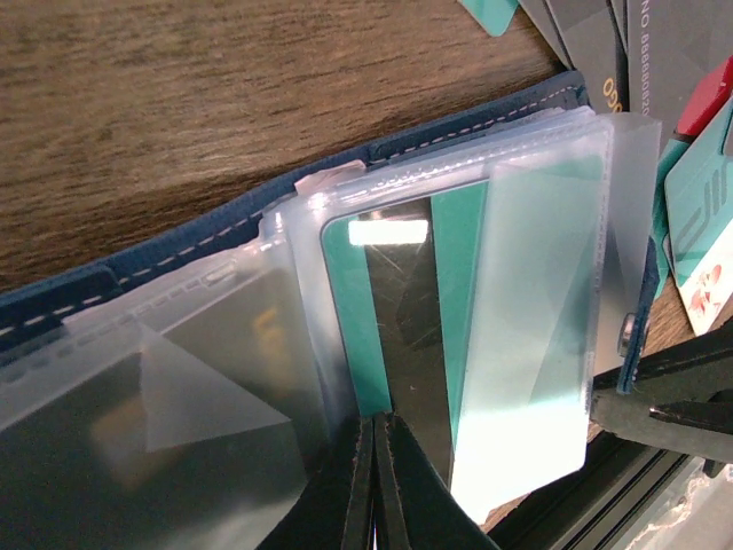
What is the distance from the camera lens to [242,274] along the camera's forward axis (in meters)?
0.066

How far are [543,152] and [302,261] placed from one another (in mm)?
45

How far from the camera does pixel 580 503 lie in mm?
201

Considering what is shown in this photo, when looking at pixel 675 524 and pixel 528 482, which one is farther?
pixel 675 524

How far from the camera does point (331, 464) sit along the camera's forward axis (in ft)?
0.227

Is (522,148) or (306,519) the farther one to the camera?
(522,148)

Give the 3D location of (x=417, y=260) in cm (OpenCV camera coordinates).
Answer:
(0.8, -0.3, 7.7)

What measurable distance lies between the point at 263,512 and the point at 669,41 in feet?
0.465

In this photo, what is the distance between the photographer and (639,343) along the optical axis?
0.326ft

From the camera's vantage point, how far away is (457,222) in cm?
7.7

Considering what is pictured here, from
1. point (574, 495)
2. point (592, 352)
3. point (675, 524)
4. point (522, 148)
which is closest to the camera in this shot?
point (522, 148)

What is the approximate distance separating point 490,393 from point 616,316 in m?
0.034

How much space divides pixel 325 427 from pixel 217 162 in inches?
1.97

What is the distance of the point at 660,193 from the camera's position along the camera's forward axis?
141 millimetres

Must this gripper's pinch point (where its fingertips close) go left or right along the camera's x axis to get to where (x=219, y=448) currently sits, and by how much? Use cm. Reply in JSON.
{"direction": "left", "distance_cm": 2.4}

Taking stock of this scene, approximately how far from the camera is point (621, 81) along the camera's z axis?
0.353ft

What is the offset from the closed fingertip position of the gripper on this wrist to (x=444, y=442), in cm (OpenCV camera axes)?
(1.6, 0.2, 0.4)

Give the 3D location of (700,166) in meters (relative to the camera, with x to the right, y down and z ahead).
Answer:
(0.109, -0.037, 0.147)

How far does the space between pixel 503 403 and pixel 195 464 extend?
65mm

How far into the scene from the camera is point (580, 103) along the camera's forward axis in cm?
9.8

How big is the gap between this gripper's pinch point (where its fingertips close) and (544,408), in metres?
0.042

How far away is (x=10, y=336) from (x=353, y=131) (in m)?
0.056

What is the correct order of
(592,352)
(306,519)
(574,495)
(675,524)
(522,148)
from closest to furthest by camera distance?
(306,519)
(522,148)
(592,352)
(574,495)
(675,524)

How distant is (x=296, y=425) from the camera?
0.256 ft

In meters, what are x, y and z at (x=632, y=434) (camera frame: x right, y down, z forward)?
(0.068, 0.040, 0.115)

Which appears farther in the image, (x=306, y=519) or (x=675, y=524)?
(x=675, y=524)

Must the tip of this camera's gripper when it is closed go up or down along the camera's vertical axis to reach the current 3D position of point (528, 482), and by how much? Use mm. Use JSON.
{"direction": "down", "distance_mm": 19}
